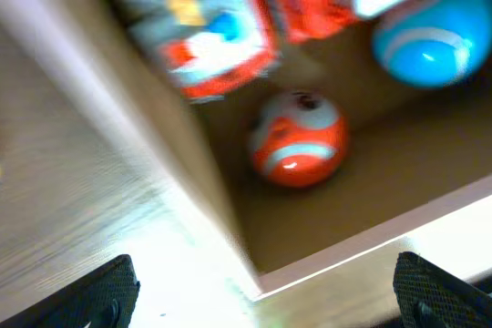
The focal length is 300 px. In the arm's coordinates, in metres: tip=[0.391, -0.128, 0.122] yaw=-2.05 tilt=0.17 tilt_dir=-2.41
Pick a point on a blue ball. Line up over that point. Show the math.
Blue ball: pixel (435, 35)
Spot straight below the gripper: (239, 120)
Offset right in the image ≈ 0.093 m
Offset up in the image ≈ 0.061 m
Image right, in the arm's axes = (cos(yaw), sin(yaw)) = (cos(-2.05), sin(-2.05)) = (-0.461, -0.887)
Image up, in the arm's axes = (-sin(yaw), cos(yaw)) = (0.887, -0.461)
Move = offset right × image right + offset up × image up = 0.093 × (-0.461, -0.887) + 0.061 × (0.887, -0.461) = (0.011, -0.111) m
Target = tip + move = (0.391, -0.128) + (0.011, -0.111) = (0.402, -0.239) m
Length of the move = √(0.011² + (-0.111)²) = 0.112 m
Lined up to begin with (within 0.02 m)? 0.112 ≥ 0.02, so no
